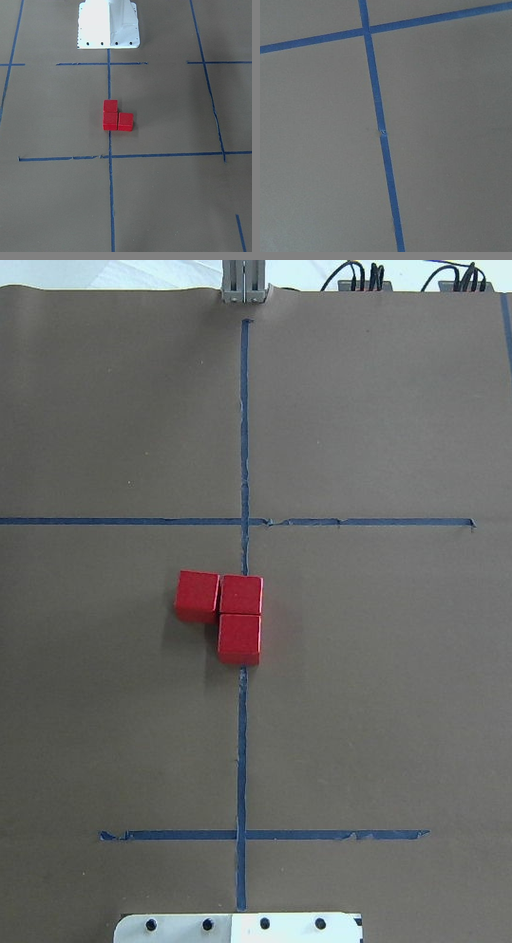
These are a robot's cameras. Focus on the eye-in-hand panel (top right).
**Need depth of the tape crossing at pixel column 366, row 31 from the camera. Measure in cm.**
36.0

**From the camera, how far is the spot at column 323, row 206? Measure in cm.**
37.7

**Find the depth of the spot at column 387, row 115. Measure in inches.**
14.6

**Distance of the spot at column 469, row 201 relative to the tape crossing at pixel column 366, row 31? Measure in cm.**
26.3

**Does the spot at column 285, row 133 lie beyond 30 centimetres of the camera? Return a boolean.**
true

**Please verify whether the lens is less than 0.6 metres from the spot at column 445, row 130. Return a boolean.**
true

